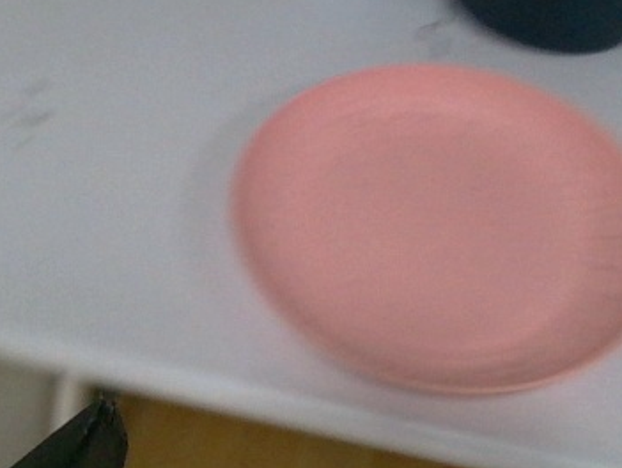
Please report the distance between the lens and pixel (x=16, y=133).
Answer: About 470 millimetres
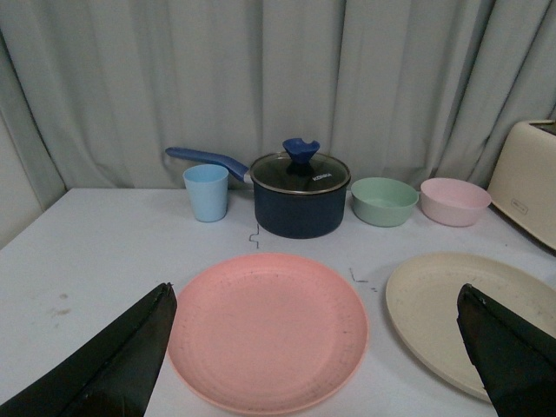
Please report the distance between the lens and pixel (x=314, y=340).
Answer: About 393 millimetres
